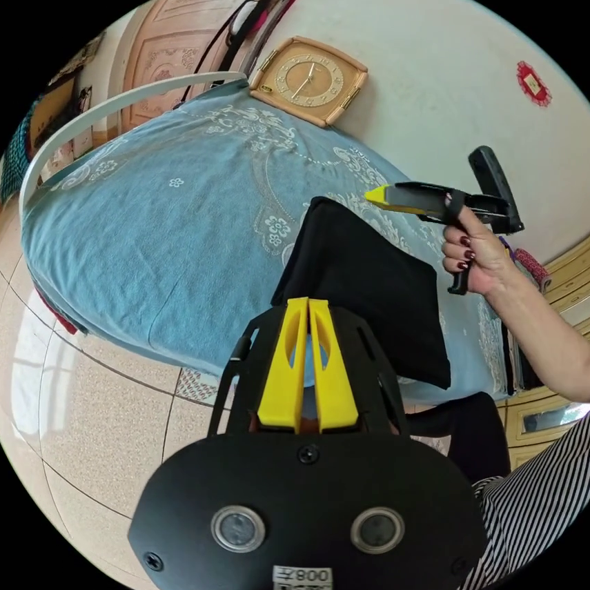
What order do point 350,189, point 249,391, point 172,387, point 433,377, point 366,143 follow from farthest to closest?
1. point 366,143
2. point 172,387
3. point 350,189
4. point 433,377
5. point 249,391

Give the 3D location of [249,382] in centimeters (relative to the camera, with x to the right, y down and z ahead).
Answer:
(-1.9, 3.5, 7.2)

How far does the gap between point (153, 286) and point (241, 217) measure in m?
0.145

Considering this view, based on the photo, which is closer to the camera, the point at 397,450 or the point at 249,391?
the point at 397,450

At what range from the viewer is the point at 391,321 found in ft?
0.849

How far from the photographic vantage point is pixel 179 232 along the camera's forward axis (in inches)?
8.15

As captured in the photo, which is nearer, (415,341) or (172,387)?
(415,341)

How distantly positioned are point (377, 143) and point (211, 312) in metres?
1.007

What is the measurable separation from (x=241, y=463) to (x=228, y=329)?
0.517 ft

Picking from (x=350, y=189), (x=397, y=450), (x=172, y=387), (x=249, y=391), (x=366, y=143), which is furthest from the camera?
(x=366, y=143)

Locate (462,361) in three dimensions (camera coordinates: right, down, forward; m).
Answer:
(0.436, 0.168, 0.365)

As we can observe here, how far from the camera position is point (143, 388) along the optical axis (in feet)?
1.648

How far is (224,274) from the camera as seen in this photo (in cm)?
20.9

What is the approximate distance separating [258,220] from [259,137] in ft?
0.995

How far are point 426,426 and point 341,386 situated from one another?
0.763m

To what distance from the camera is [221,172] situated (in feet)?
0.918

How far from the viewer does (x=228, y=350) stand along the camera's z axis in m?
0.188

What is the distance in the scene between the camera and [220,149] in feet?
1.008

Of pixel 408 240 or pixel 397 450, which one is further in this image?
pixel 408 240

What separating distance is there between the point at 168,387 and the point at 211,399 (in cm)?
15.9

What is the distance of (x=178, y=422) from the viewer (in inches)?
19.83

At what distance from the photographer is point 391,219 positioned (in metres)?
0.466

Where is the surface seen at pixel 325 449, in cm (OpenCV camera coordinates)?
(0.8, 4.5, 4.5)
